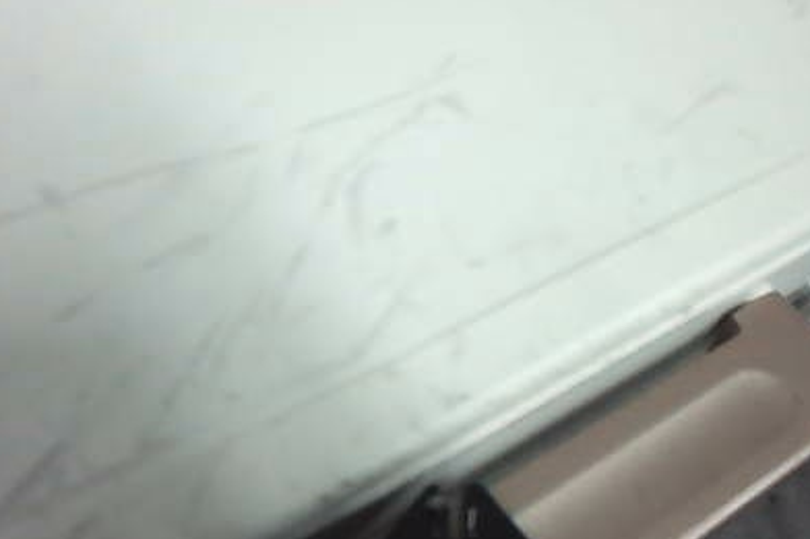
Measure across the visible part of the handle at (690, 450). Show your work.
Physical size ≈ 2.2 cm
Edge pixels: (644, 388), (735, 510)
Size in pixels = √((735 − 644)² + (510 − 388)²) = 152 px
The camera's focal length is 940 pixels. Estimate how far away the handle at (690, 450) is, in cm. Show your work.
Depth = focal length × physical size ÷ size in pixels = 940 × 2.2 ÷ 152 = 13.6 cm
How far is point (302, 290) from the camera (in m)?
0.126
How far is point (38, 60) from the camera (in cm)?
13.7
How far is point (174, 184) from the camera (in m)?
0.131
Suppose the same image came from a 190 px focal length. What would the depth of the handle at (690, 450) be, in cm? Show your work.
Depth = focal length × physical size ÷ size in pixels = 190 × 2.2 ÷ 152 = 2.8 cm
